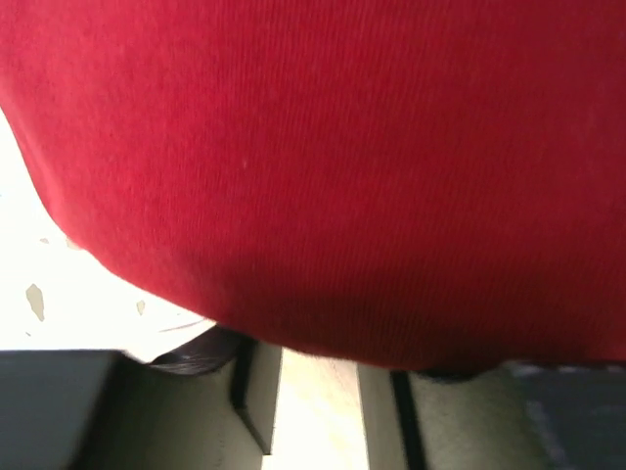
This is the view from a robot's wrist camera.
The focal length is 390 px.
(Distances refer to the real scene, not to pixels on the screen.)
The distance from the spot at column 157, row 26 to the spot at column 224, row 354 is 6.7 cm.
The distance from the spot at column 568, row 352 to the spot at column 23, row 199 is 24.1 cm.
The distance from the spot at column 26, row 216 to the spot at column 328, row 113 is 20.3 cm.
